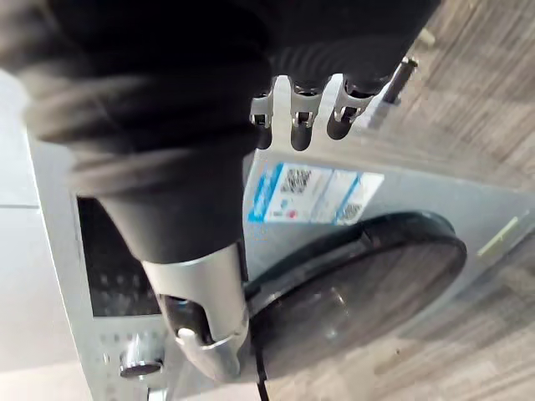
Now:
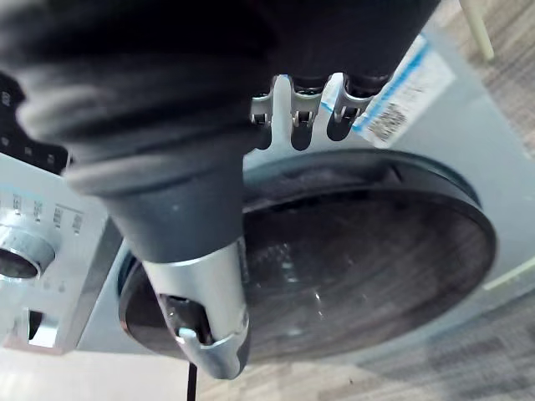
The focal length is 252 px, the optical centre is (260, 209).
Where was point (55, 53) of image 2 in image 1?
on the gripper
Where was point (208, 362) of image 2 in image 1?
on the gripper
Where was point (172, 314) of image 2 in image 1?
on the gripper
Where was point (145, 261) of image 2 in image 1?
on the gripper
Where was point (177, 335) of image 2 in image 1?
on the gripper
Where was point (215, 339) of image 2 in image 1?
on the gripper
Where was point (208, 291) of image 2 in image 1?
on the gripper
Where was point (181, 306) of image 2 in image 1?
on the gripper
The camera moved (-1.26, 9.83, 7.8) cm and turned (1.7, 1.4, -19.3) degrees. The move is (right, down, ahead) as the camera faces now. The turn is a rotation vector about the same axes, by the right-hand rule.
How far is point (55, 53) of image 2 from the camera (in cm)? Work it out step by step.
In image 1: it moves with the camera, so can't triangulate
Estimated depth: about 3.4 cm
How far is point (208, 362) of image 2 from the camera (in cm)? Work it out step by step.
In image 1: it moves with the camera, so can't triangulate
Estimated depth: about 7.9 cm
